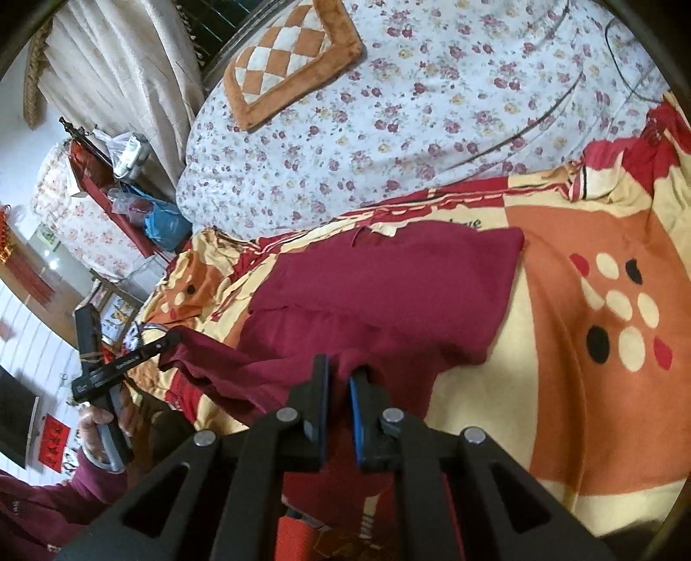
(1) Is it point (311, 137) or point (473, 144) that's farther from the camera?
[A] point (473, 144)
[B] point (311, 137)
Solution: B
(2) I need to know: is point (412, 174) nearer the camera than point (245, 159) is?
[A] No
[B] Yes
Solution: B
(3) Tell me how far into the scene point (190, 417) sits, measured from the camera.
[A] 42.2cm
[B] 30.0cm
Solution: A
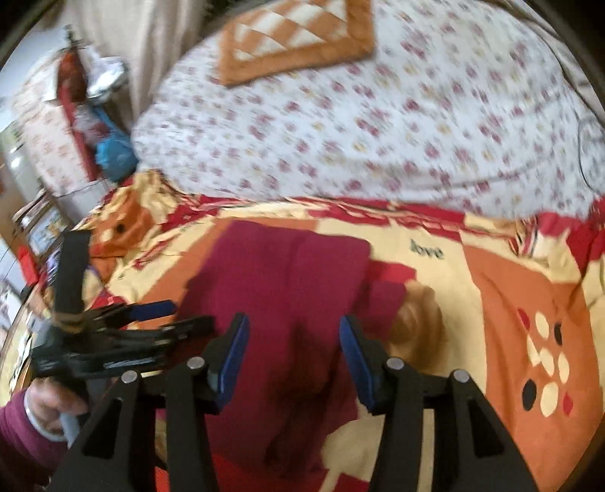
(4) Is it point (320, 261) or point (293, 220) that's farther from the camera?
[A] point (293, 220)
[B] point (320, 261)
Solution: A
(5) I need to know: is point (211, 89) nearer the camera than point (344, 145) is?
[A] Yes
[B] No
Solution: B
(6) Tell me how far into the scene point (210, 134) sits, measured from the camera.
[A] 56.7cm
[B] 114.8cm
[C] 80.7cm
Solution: A
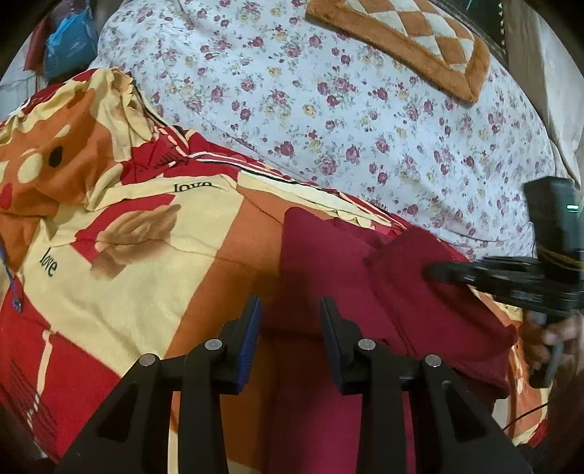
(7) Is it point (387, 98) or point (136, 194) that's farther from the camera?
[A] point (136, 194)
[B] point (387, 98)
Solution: B
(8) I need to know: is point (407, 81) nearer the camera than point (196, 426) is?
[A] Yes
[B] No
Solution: B
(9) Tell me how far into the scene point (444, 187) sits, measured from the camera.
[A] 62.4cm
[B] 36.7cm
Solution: B
